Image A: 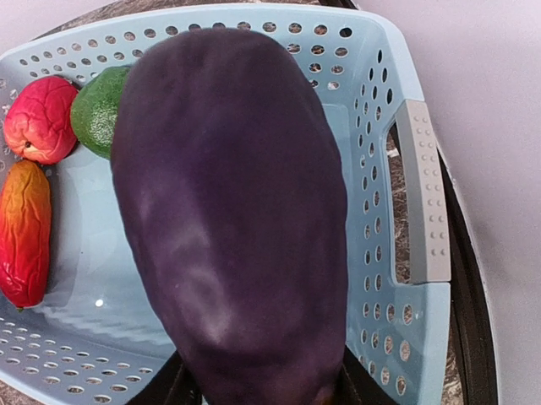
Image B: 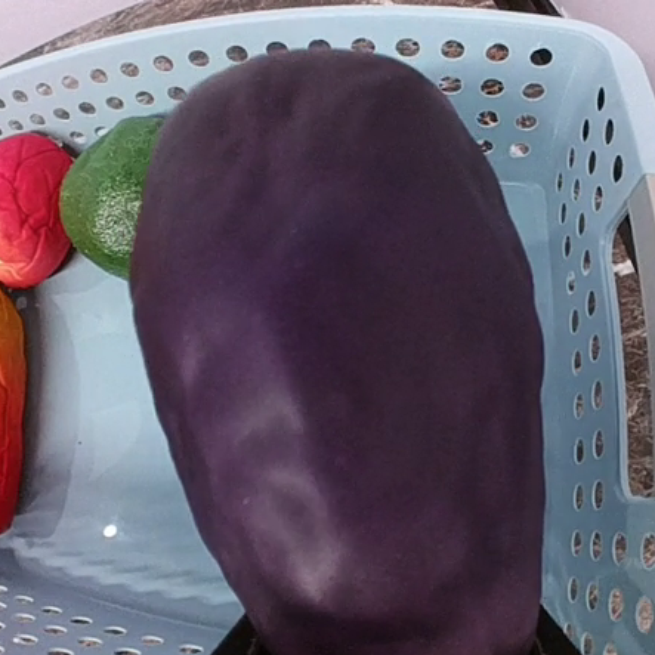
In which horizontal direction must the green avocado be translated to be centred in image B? right
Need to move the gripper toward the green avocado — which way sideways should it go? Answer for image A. left
